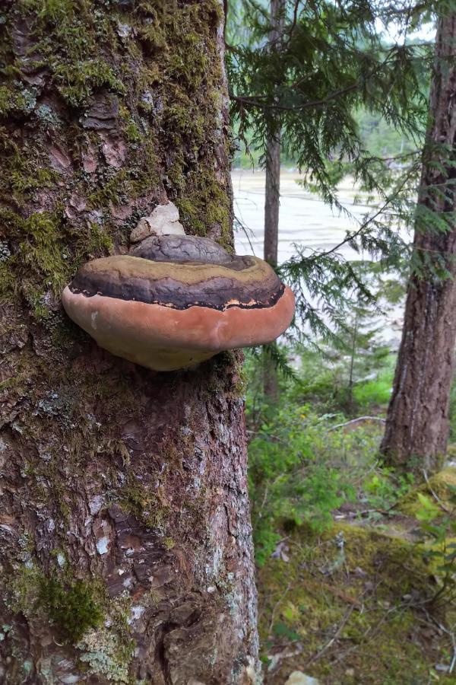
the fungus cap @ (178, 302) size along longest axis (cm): 23.6
